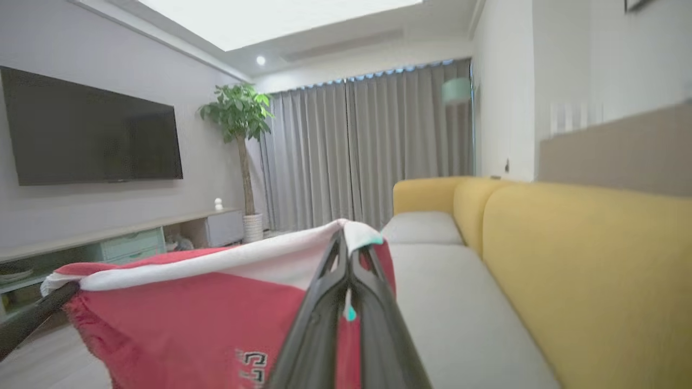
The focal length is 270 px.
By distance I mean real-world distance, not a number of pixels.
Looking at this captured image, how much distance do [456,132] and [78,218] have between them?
12.585ft

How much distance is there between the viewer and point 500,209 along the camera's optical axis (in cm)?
110.5

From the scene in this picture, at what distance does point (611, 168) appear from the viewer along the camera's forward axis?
0.865 metres

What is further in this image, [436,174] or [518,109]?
[436,174]

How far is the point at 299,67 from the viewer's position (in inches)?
145.02

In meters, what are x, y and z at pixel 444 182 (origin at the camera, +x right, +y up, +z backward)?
(0.986, 0.341, -2.673)

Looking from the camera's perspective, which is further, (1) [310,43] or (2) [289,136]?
(2) [289,136]

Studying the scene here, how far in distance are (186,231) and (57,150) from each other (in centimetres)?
119.6

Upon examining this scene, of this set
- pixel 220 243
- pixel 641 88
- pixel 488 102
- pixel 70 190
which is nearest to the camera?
pixel 641 88

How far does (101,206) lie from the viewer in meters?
2.063

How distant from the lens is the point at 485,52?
2462 millimetres

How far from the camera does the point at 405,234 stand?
179.0 centimetres

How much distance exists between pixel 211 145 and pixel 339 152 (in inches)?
64.28

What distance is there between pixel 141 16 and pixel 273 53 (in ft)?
4.821

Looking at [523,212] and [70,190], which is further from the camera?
[70,190]

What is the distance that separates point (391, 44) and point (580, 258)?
3603 millimetres

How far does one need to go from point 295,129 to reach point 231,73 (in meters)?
1.064

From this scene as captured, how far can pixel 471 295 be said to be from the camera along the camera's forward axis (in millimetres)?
861

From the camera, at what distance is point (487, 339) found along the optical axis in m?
0.635

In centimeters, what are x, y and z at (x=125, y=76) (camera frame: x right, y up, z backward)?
(-190.9, 121.8, -222.9)

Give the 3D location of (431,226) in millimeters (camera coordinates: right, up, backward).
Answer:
(628, -68, -1964)

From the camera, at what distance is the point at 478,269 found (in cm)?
108.7

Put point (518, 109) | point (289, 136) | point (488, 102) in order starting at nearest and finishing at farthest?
point (518, 109)
point (488, 102)
point (289, 136)
